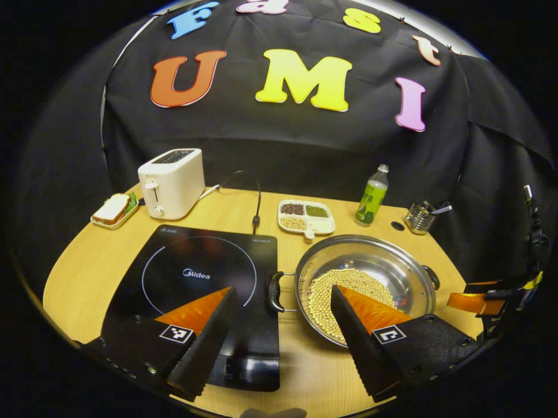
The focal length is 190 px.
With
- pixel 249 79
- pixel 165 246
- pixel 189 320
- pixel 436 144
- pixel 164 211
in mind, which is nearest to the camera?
pixel 189 320

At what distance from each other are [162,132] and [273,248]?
0.688m

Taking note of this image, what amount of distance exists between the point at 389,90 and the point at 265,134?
1.866 feet

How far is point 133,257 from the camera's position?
320 millimetres

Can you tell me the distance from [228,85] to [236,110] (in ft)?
0.413

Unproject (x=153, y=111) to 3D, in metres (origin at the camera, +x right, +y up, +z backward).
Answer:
(-0.524, 0.457, -0.534)

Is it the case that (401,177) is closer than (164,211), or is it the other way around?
(164,211)

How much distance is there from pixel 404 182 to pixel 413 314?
0.689 metres

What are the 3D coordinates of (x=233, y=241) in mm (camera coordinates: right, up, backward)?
(-93, -75, -366)

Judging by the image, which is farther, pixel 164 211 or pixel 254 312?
pixel 164 211

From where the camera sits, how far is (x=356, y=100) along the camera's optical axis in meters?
0.566

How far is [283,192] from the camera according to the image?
784 mm

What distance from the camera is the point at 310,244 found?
0.457 metres

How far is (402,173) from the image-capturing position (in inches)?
27.16

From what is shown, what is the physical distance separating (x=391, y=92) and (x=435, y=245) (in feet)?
2.335

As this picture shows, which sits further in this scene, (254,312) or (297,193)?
(297,193)

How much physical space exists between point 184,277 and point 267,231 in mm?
269

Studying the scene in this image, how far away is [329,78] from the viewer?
1.691 ft

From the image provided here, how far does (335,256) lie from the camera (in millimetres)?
356

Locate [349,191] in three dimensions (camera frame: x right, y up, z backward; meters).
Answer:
(0.310, 0.091, -0.783)

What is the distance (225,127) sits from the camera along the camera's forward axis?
62.2 centimetres

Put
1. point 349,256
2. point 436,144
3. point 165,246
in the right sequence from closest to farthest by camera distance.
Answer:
1. point 165,246
2. point 349,256
3. point 436,144

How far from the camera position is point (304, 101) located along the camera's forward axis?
0.575 meters
